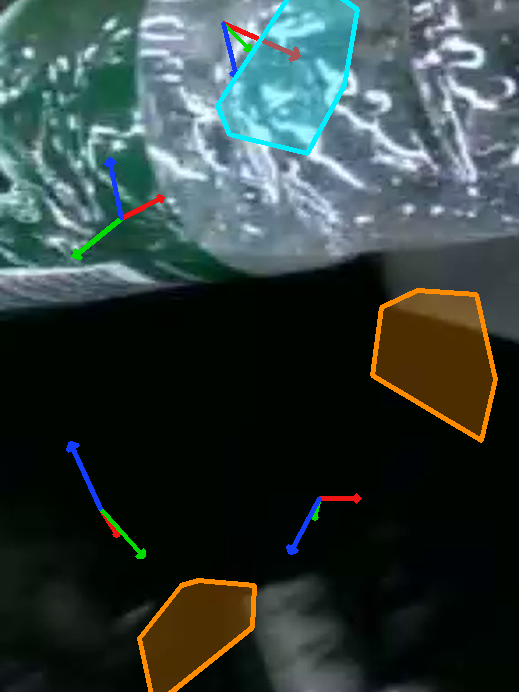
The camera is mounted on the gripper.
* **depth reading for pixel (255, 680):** 8 inches
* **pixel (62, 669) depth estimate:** 8 inches
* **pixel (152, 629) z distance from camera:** 8 inches
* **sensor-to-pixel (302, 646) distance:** 8 inches
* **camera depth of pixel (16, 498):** 8 inches
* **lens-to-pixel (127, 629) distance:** 8 inches
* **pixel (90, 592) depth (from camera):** 8 inches
